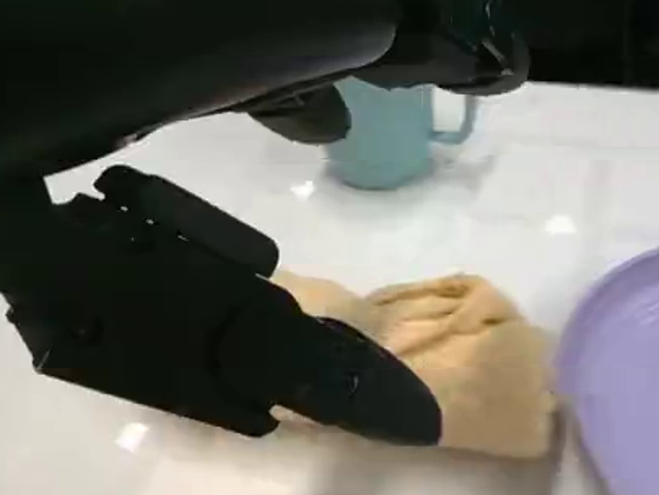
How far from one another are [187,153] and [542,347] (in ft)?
1.12

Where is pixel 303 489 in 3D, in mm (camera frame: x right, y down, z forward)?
(-10, 97, 264)

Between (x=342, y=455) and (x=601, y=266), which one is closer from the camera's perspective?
(x=342, y=455)

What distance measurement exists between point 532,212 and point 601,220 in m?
0.04

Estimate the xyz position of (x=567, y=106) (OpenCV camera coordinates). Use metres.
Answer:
(0.179, -0.107, 0.464)

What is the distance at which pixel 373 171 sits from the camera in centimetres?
40.4

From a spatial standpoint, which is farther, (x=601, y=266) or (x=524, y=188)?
(x=524, y=188)

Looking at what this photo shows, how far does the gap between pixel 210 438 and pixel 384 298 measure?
3.95 inches

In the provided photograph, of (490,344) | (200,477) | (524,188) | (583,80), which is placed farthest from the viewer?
(583,80)

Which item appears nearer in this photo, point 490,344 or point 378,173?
point 490,344

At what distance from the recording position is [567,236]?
0.35 metres

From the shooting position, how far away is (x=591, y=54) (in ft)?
2.67

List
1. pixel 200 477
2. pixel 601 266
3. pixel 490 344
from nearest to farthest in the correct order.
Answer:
pixel 490 344 < pixel 200 477 < pixel 601 266

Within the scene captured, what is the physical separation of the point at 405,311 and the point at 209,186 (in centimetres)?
24.1

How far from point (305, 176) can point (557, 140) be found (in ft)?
0.58

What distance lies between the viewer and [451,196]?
0.40 meters

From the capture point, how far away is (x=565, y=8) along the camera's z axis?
0.80 meters

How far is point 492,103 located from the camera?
0.49 m

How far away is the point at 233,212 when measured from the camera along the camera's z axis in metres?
0.42

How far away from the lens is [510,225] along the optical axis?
36.8 cm

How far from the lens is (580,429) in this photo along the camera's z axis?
24.5 cm

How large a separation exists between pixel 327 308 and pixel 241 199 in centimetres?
18.6

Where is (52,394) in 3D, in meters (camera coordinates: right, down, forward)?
(-0.131, 0.071, 0.327)
